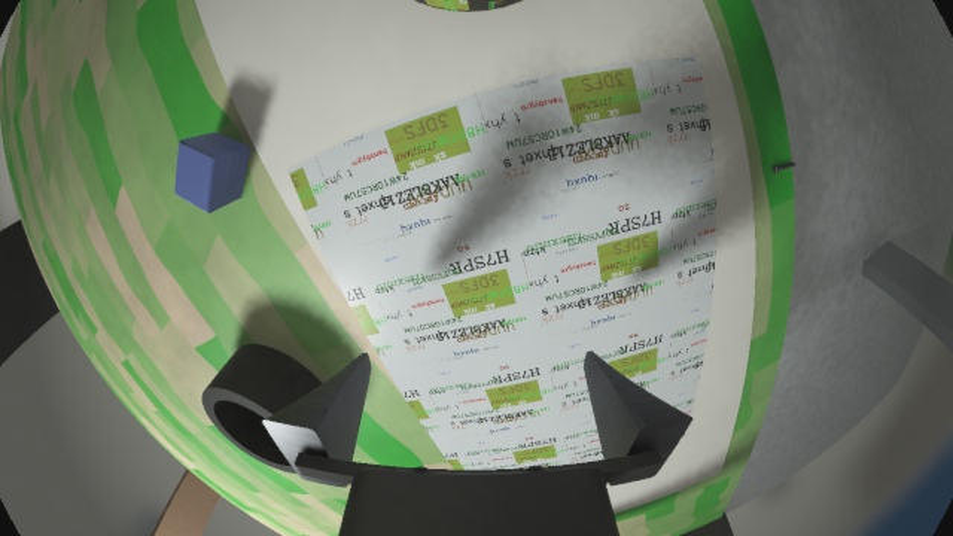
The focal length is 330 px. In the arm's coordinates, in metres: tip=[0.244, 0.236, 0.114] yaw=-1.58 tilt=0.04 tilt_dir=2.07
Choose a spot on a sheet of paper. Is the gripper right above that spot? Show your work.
Sheet of paper: at (529, 252)
Going straight down, the gripper lands at: (479, 321)
Error right in the image ~ 0.024 m
Error up in the image ~ 0.041 m
Image right, in the arm's axes = (cos(yaw), sin(yaw)) = (cos(-1.58), sin(-1.58)) = (-0.009, -1.000)
Image up, in the arm's axes = (-sin(yaw), cos(yaw)) = (1.000, -0.009)
Move = error right * image right + error up * image up = 0.024 * (-0.009, -1.000) + 0.041 * (1.000, -0.009) = (0.041, -0.024) m
Target = tip + move = (0.244, 0.236) + (0.041, -0.024) = (0.285, 0.212) m
Distance to move = sqrt(0.041**2 + (-0.024)**2) = 0.048 m
Lined up (within 0.02 m)? 0.048 >= 0.02, so no
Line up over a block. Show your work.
Block: at (210, 170)
Going straight down, the gripper lands at: (479, 321)
Error right in the image ~ -0.125 m
Error up in the image ~ 0.097 m
Image right, in the arm's axes = (cos(yaw), sin(yaw)) = (cos(-1.58), sin(-1.58)) = (-0.009, -1.000)
Image up, in the arm's axes = (-sin(yaw), cos(yaw)) = (1.000, -0.009)
Move = error right * image right + error up * image up = -0.125 * (-0.009, -1.000) + 0.097 * (1.000, -0.009) = (0.098, 0.124) m
Target = tip + move = (0.244, 0.236) + (0.098, 0.124) = (0.342, 0.360) m
Distance to move = sqrt(0.098**2 + 0.124**2) = 0.158 m
Lined up before the move (within 0.02 m)? 0.158 >= 0.02, so no
